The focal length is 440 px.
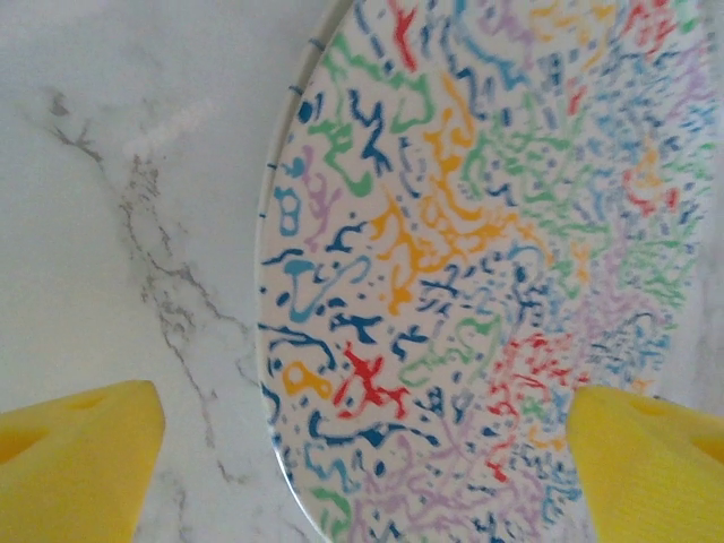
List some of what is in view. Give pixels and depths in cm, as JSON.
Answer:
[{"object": "floral plate", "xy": [475, 283], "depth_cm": 15.4}]

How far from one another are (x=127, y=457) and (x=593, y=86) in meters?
0.189

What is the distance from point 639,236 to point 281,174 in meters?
0.194

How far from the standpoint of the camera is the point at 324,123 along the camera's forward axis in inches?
4.05

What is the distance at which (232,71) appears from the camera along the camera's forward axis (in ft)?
0.365

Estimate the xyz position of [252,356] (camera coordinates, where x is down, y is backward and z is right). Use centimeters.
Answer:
(2.6, -13.4, -3.2)

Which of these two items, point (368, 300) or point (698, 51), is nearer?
point (368, 300)

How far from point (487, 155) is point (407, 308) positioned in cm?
5.6

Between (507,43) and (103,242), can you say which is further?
(507,43)

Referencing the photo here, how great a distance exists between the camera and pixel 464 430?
0.170 metres

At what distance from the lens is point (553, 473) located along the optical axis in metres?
0.216

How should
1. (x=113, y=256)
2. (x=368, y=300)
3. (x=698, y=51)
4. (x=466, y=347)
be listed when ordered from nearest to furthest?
1. (x=113, y=256)
2. (x=368, y=300)
3. (x=466, y=347)
4. (x=698, y=51)

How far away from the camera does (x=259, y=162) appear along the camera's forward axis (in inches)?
4.75

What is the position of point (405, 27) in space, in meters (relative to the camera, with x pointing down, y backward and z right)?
(-0.061, -0.111, 0.011)

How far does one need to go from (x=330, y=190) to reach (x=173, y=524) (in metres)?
0.110

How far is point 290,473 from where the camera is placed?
0.118 m

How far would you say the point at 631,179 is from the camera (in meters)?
0.199

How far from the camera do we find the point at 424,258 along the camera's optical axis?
0.450 ft
